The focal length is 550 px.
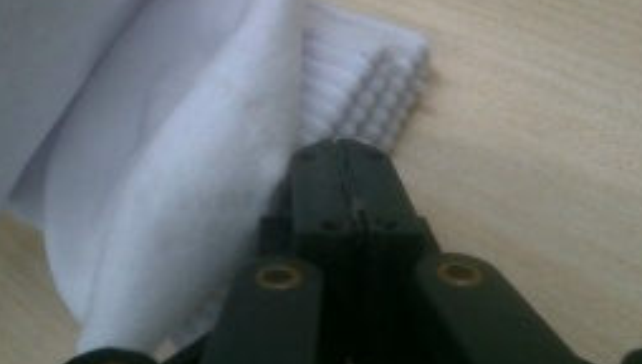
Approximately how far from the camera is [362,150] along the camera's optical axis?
3.57 inches

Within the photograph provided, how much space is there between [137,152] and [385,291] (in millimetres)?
45

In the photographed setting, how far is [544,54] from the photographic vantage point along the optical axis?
0.363ft

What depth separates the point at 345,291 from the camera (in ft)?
0.243

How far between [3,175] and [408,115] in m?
0.078

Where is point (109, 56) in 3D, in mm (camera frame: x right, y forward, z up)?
(-36, 90, 21)

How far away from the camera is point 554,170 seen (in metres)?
0.107

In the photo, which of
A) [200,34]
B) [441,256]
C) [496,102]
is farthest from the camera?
[496,102]

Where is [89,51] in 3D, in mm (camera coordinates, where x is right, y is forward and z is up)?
(-42, 95, 23)

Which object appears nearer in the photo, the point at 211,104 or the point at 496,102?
the point at 211,104

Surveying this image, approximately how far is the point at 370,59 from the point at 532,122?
38mm

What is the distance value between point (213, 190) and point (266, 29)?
28 millimetres

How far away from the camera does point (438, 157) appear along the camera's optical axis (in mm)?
114

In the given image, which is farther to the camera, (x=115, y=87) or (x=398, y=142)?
(x=398, y=142)

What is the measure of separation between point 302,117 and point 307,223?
0.088 ft

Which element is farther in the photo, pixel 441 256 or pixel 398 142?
pixel 398 142

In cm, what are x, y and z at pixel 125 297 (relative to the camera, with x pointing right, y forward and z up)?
(-3.0, 8.3, -1.7)

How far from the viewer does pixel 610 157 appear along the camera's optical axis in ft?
0.344

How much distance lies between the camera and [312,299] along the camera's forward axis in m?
0.063

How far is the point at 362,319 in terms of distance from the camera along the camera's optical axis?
7.4cm

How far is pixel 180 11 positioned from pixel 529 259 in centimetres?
7.8

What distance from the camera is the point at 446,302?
0.207ft

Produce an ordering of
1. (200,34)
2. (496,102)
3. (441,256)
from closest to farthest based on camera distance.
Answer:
(441,256)
(200,34)
(496,102)
